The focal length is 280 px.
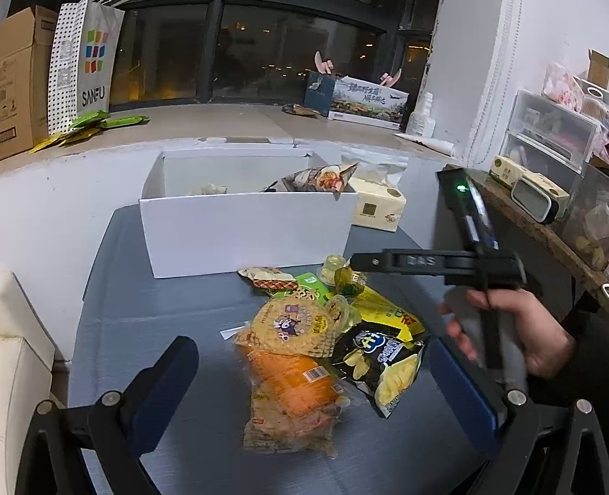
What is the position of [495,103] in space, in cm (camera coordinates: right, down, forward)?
(56.3, -44.0, 61.2)

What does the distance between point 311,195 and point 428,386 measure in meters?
0.268

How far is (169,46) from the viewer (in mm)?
710

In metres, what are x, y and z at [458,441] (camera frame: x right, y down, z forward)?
(0.160, 0.203, 0.208)

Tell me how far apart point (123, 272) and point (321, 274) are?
0.287m

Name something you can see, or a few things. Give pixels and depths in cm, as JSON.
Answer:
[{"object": "gray table", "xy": [148, 306], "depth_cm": 30.0}, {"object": "white box", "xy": [248, 229], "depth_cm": 34.2}]

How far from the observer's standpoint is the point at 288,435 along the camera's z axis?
7.70 inches

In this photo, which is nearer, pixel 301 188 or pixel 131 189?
pixel 301 188

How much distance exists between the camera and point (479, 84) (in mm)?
605

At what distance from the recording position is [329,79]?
0.790 m

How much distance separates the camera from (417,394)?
25.6 cm

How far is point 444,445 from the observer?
205 millimetres

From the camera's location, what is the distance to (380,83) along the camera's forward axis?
0.881 m

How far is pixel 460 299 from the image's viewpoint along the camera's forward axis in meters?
0.227

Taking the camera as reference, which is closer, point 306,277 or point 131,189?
point 306,277

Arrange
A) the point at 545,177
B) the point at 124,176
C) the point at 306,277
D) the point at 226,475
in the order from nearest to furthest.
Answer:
the point at 226,475 < the point at 306,277 < the point at 124,176 < the point at 545,177

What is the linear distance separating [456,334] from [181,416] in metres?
0.266

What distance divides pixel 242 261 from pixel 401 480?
0.321m
